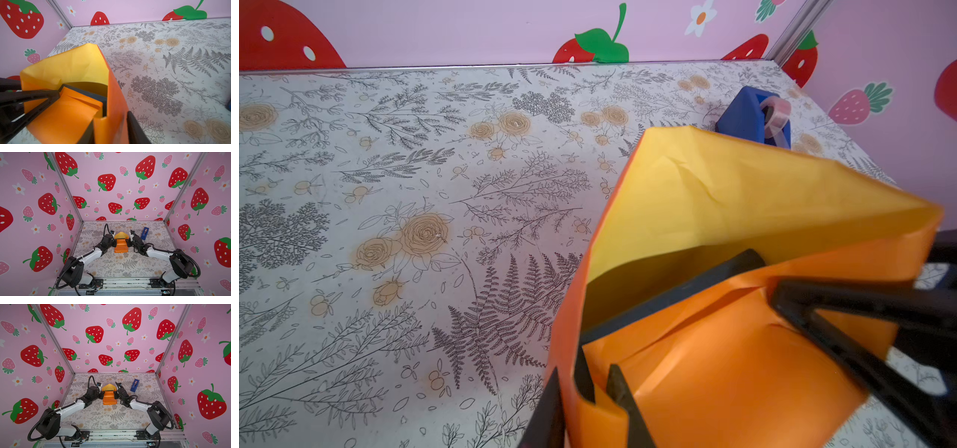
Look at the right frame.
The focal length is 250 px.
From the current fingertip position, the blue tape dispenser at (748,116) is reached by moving 0.209m to the right, 0.067m up and 0.296m forward.
